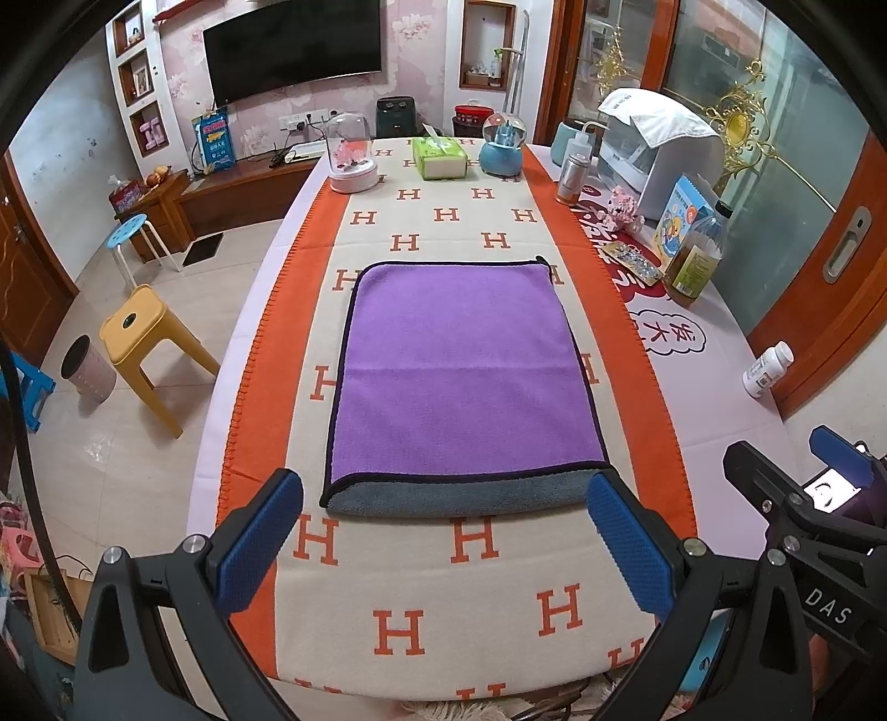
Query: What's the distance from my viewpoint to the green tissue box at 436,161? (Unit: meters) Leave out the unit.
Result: 0.615
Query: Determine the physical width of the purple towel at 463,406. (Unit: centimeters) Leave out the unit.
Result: 29.5
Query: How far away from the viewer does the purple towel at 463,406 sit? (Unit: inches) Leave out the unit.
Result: 14.3
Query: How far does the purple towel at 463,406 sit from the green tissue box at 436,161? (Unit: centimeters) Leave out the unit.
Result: 54.5
